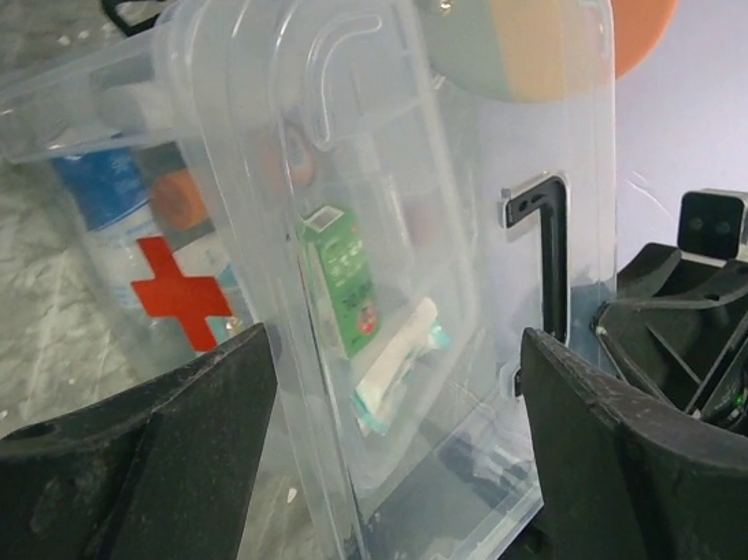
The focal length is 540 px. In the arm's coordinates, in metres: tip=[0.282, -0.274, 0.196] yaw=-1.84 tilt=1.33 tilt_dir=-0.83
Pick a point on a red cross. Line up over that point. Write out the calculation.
Red cross: pixel (191, 300)
Going straight down, the gripper lands at: (35, 333)
Offset right in the image ≈ 0.024 m
Offset up in the image ≈ 0.015 m
Image right, in the arm's axes = (cos(yaw), sin(yaw)) = (cos(-1.84), sin(-1.84)) = (-0.266, -0.964)
Image up, in the arm's axes = (-sin(yaw), cos(yaw)) = (0.964, -0.266)
Move = offset right × image right + offset up × image up = 0.024 × (-0.266, -0.964) + 0.015 × (0.964, -0.266) = (0.008, -0.027) m
Target = tip + move = (0.282, -0.274) + (0.008, -0.027) = (0.290, -0.301) m
Length of the move = √(0.008² + (-0.027)²) = 0.028 m
Lined up before moving (within 0.02 m)? 0.028 ≥ 0.02, so no
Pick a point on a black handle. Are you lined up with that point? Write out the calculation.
Black handle: pixel (547, 197)
Going straight down, the gripper lands at: (35, 333)
Offset right in the image ≈ 0.055 m
Offset up in the image ≈ 0.050 m
Image right, in the arm's axes = (cos(yaw), sin(yaw)) = (cos(-1.84), sin(-1.84)) = (-0.266, -0.964)
Image up, in the arm's axes = (-sin(yaw), cos(yaw)) = (0.964, -0.266)
Move = offset right × image right + offset up × image up = 0.055 × (-0.266, -0.964) + 0.050 × (0.964, -0.266) = (0.034, -0.066) m
Target = tip + move = (0.282, -0.274) + (0.034, -0.066) = (0.316, -0.340) m
Length of the move = √(0.034² + (-0.066)²) = 0.074 m
Lined up (within 0.02 m)? 0.074 ≥ 0.02, so no
